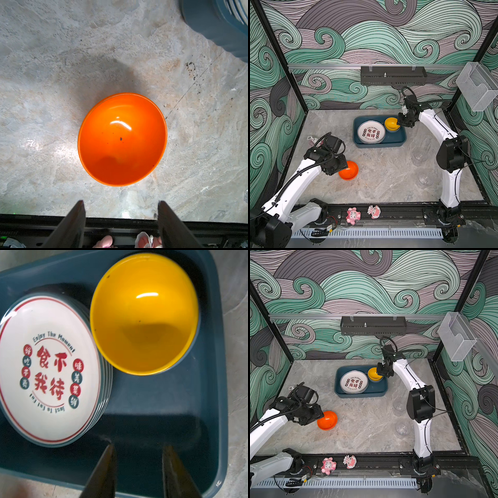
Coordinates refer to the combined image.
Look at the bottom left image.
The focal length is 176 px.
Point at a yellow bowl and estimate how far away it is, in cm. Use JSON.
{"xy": [144, 313], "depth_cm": 20.2}
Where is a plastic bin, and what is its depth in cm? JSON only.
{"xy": [152, 411], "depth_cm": 24.3}
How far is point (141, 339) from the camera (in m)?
0.200
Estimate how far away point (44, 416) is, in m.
0.266
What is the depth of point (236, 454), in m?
0.218
